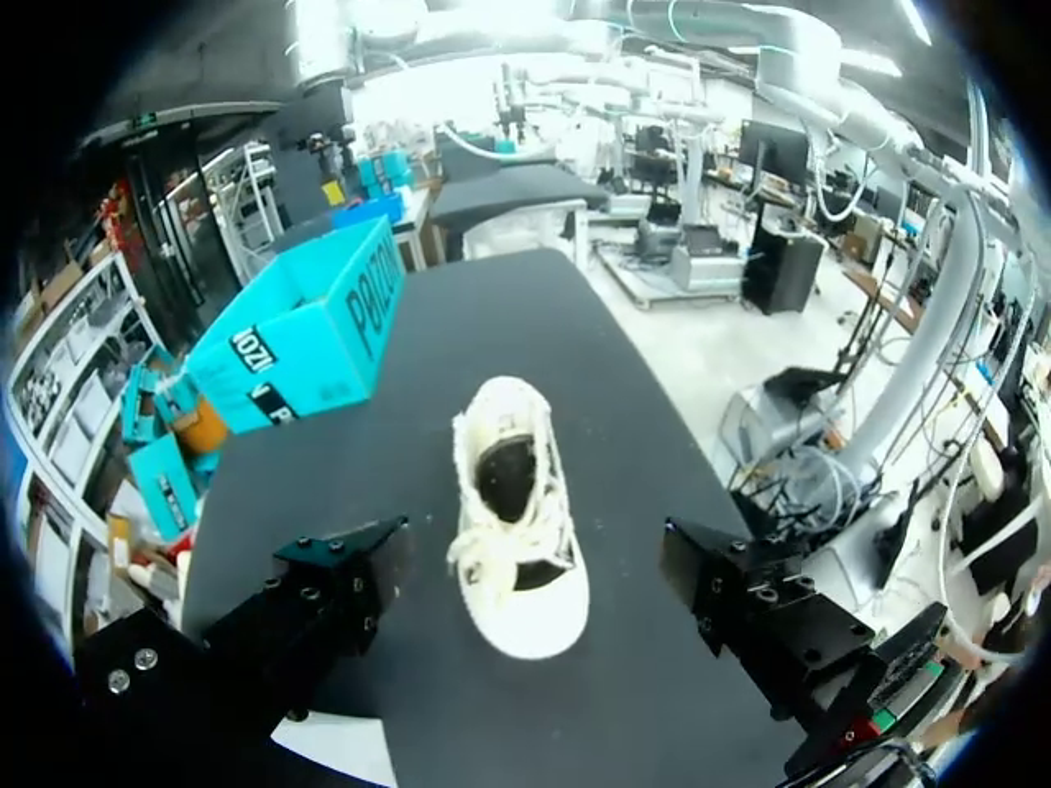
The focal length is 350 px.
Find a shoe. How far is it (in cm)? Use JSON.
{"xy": [516, 557], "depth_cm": 21.7}
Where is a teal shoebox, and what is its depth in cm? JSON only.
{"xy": [293, 352], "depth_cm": 34.8}
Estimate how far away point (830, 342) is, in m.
1.690
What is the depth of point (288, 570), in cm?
5.7
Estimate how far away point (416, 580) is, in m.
0.268
